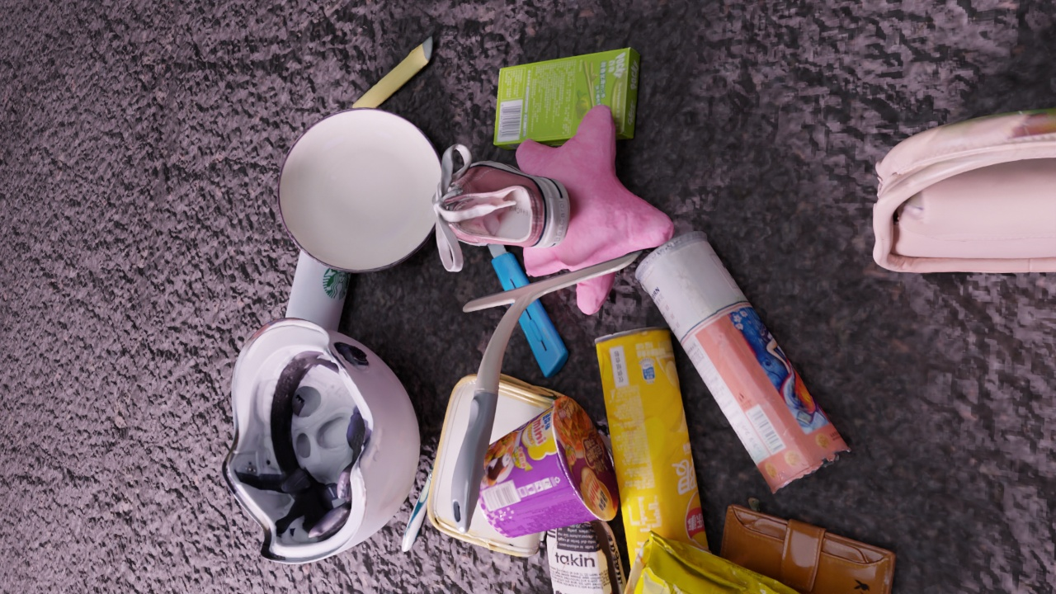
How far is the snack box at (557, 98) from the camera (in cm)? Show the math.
Edge pixels: (495, 107), (637, 94)
Real span parallel to the image plane ≈ 14.4 cm
Apparent span = √((637 − 495)² + (107 − 94)²) = 143 px
Focal length ≈ 760 px
Distance from the camera = focal length × real span ÷ apparent span = 760 × 14.4 ÷ 143 = 76.5 cm
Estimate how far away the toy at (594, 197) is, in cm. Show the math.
Edge pixels: (520, 143), (607, 298)
Real span parallel to the image plane ≈ 17.1 cm
Apparent span = √((607 − 520)² + (298 − 143)²) = 178 px
Distance from the camera = focal length × real span ÷ apparent span = 760 × 17.1 ÷ 178 = 73.0 cm
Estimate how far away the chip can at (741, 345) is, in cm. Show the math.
Edge pixels: (659, 246), (811, 473)
Real span parallel to the image plane ≈ 22.6 cm
Apparent span = √((811 − 659)² + (473 − 246)²) = 273 px
Distance from the camera = focal length × real span ÷ apparent span = 760 × 22.6 ÷ 273 = 62.9 cm
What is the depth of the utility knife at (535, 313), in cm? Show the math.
Edge pixels: (494, 244), (558, 372)
Real span parallel to the image plane ≈ 14.8 cm
Apparent span = √((558 − 494)² + (372 − 244)²) = 143 px
Distance from the camera = focal length × real span ÷ apparent span = 760 × 14.8 ÷ 143 = 78.7 cm
